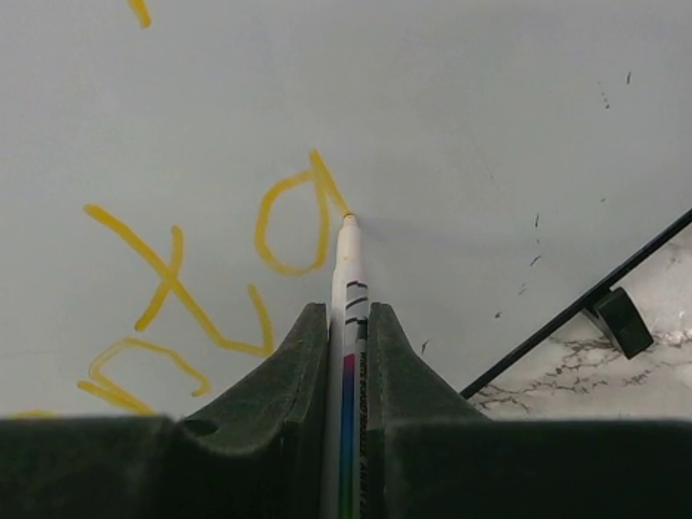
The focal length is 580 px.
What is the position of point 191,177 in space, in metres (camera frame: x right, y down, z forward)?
(-0.043, -0.023, 0.164)

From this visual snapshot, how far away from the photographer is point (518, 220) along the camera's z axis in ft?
0.658

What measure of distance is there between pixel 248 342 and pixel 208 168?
0.065 meters

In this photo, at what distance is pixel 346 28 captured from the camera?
0.500 ft

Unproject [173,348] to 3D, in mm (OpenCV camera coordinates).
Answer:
(-56, 29, 193)

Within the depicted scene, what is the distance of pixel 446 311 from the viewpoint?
8.45 inches

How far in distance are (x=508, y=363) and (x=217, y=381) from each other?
119 millimetres

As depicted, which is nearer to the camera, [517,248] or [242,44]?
[242,44]

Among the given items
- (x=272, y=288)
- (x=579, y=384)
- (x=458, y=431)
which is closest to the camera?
(x=458, y=431)

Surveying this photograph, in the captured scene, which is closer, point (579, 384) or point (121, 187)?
point (121, 187)

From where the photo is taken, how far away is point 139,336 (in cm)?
18.7

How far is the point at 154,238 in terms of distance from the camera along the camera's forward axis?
0.559 feet

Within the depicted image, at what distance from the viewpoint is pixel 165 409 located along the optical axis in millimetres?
206

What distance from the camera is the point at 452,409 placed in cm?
8.4

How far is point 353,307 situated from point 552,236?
0.336 ft

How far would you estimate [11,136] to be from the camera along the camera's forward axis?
147 millimetres

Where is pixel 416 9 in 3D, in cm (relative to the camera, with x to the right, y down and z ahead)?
(1.9, -6.8, 15.4)

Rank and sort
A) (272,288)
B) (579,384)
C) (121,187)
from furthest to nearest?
(579,384), (272,288), (121,187)

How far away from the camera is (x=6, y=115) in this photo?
0.145 metres

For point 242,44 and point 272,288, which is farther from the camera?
point 272,288

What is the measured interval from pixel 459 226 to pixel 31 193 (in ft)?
0.419

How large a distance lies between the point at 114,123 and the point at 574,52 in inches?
5.29

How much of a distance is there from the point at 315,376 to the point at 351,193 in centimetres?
9.0
